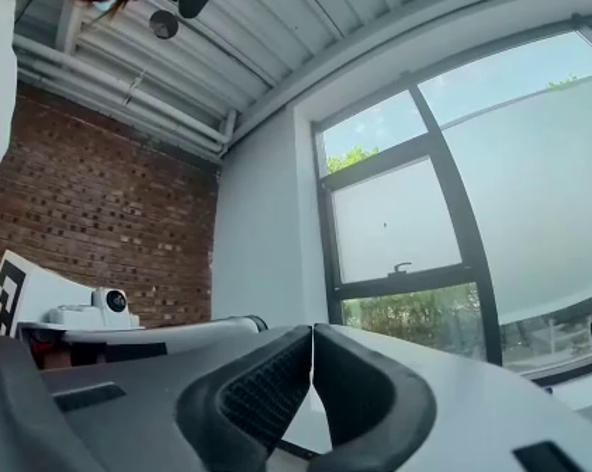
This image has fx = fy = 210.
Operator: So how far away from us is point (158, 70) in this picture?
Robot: 1.401 m
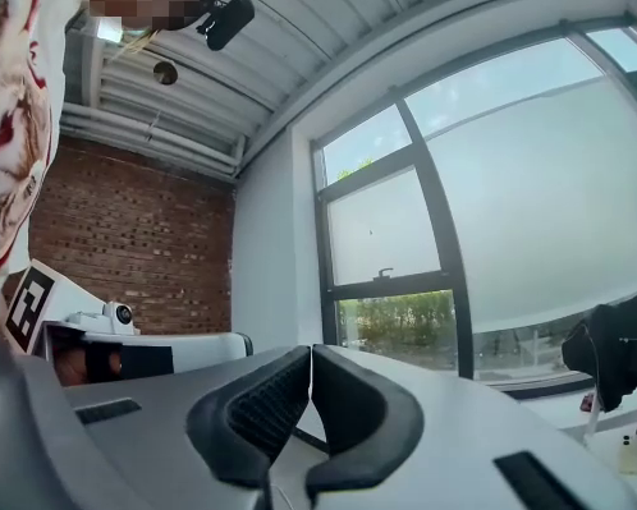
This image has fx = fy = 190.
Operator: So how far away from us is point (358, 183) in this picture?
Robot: 1.391 m
